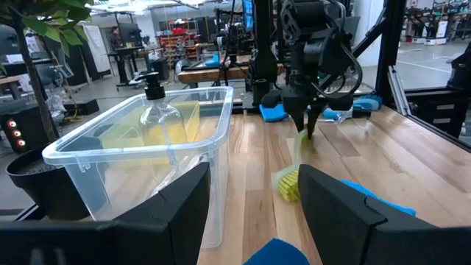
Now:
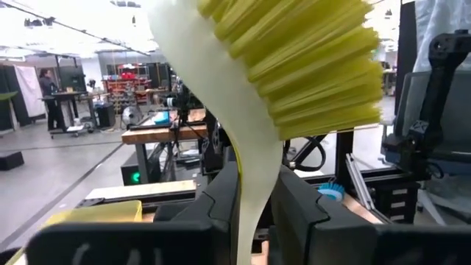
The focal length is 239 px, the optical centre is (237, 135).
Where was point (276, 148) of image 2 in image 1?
moved
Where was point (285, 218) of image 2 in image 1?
on the gripper
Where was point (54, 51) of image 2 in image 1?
[113, 10]
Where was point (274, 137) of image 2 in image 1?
moved
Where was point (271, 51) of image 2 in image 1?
out of view
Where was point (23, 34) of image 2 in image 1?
out of view
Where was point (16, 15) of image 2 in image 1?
out of view
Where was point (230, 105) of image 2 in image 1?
out of view
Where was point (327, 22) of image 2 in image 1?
out of view
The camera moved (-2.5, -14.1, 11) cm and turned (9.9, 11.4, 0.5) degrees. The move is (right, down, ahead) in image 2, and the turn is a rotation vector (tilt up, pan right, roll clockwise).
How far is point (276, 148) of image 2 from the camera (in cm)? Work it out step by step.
Same point in image 1: it moved, so can't triangulate
Estimated depth ≈ 9.2 cm
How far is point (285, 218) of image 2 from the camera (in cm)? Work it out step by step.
Same point in image 1: it moves with the camera, so can't triangulate
Estimated depth ≈ 8.9 cm
